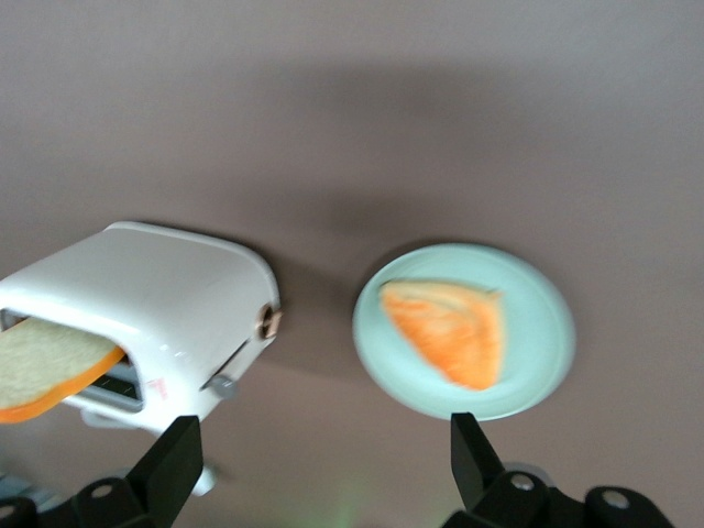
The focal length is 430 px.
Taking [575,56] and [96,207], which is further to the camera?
[96,207]

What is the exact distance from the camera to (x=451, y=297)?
1.272 feet

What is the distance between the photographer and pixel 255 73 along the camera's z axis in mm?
378

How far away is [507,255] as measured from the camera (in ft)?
1.243

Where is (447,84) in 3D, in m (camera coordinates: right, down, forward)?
(0.072, -0.144, 0.337)

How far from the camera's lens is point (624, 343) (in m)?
0.384

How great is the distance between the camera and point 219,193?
0.443 m

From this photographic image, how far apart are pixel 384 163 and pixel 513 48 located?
133 mm

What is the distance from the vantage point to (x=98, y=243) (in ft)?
1.437

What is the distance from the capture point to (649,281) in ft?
1.165

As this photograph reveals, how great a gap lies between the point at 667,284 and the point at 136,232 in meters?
0.518

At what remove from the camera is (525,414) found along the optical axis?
1.470 ft

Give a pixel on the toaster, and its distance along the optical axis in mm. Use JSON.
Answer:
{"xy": [165, 292], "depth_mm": 366}

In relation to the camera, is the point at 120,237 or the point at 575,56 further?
the point at 120,237

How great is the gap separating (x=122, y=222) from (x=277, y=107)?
247 millimetres

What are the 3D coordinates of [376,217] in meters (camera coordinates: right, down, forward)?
(0.019, -0.045, 0.403)

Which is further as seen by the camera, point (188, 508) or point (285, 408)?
point (188, 508)

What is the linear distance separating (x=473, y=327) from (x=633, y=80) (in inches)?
8.85

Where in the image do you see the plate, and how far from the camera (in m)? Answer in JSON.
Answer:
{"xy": [539, 363], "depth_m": 0.405}
